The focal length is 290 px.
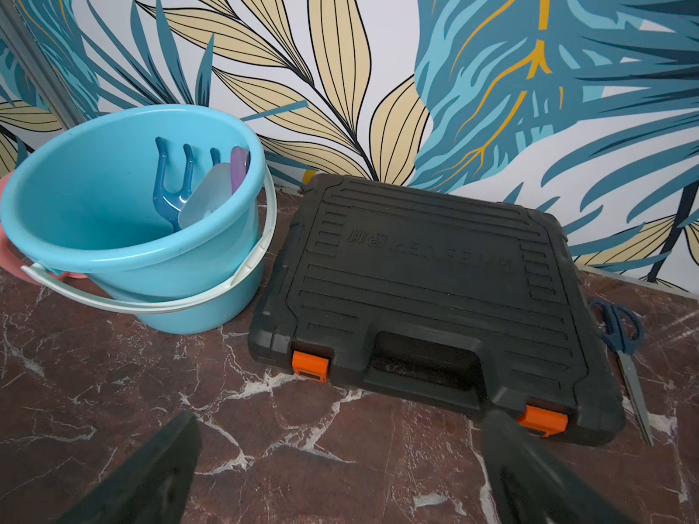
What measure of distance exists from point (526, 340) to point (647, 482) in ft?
0.596

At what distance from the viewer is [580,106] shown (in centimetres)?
35.9

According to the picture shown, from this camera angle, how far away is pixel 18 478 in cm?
27.0

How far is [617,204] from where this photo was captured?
0.426m

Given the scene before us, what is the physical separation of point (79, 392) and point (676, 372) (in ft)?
2.334

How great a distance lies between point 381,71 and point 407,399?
377 mm

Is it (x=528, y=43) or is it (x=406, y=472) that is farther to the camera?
(x=528, y=43)

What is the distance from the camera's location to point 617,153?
38.3 cm

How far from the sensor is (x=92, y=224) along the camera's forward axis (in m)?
0.314

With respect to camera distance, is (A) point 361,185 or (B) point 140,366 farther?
(A) point 361,185

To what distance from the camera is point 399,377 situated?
30.3 centimetres

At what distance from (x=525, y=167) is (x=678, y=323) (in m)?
0.294

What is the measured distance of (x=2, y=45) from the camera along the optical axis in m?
0.475

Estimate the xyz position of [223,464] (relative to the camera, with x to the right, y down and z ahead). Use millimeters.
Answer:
(-127, 188, 291)

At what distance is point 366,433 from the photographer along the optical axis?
1.042ft

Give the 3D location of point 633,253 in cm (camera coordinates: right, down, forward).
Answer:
(43.8, -1.2, 47.1)

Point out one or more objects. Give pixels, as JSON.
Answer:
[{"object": "blue bucket", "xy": [199, 313]}]
